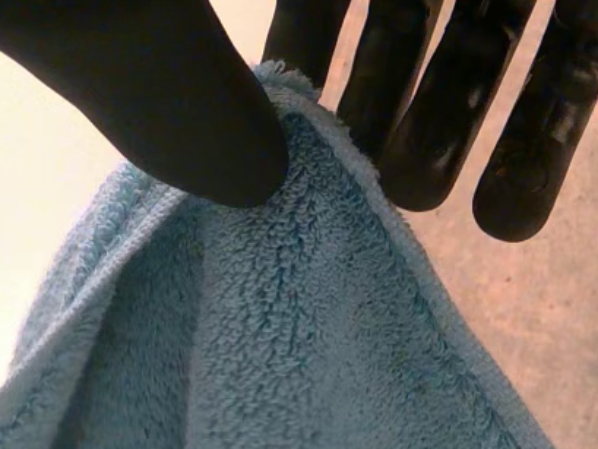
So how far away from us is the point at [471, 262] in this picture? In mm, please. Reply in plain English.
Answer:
The z-distance from the camera to the point at [471, 262] is 668 mm.
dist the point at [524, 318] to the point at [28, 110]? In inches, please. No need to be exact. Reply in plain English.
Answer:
The Euclidean distance from the point at [524, 318] to the point at [28, 110] measures 23 in.
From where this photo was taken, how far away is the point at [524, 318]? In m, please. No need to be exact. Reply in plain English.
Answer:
The depth of the point at [524, 318] is 0.62 m.
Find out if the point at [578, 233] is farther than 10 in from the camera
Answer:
Yes.
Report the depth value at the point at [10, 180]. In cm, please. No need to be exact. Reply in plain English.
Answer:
In camera coordinates, the point at [10, 180] has a depth of 65 cm.
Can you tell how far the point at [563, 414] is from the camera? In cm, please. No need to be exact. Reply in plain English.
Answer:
The camera sees the point at [563, 414] at a depth of 58 cm.
